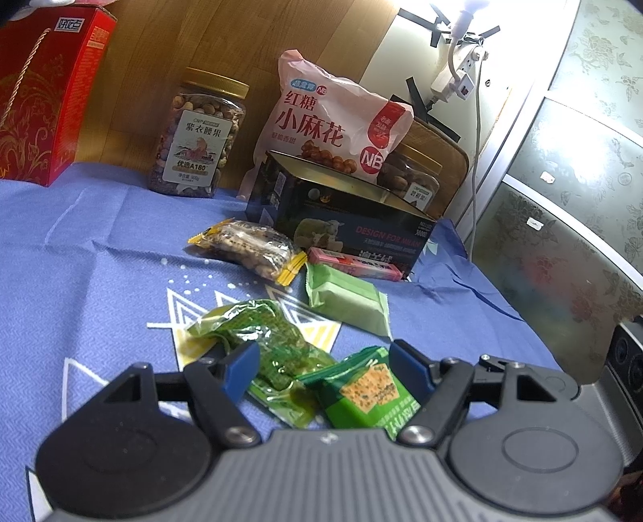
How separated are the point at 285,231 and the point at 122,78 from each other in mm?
323

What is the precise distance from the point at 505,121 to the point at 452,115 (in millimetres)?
191

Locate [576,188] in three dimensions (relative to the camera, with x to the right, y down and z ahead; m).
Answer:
(0.546, -0.193, 0.472)

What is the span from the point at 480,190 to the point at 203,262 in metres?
0.69

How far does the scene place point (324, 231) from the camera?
293 millimetres

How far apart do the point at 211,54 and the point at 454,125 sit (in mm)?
518

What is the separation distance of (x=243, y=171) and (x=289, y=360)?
0.35 metres

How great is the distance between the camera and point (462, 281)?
47.8 centimetres

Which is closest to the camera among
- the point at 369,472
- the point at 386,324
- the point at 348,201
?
the point at 369,472

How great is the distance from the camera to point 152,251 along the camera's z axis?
0.632ft

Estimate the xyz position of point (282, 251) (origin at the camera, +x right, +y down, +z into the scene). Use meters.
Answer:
(-0.038, -0.020, 0.243)

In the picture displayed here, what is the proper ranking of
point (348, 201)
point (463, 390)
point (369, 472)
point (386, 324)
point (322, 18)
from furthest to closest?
point (322, 18) → point (348, 201) → point (386, 324) → point (463, 390) → point (369, 472)

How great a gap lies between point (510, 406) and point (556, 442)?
0.74 inches

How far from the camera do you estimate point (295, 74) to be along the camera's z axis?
1.134 ft

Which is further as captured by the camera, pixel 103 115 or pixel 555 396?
pixel 103 115

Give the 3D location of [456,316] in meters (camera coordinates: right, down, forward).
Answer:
(0.163, 0.052, 0.357)

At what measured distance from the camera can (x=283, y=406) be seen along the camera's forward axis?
14.7cm

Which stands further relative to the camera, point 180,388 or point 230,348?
point 230,348

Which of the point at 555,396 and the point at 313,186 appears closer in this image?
the point at 555,396

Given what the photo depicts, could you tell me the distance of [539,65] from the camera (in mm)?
489

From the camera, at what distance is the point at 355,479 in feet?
0.15

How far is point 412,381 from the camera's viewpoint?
11.3cm

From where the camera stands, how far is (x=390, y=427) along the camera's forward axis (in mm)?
149
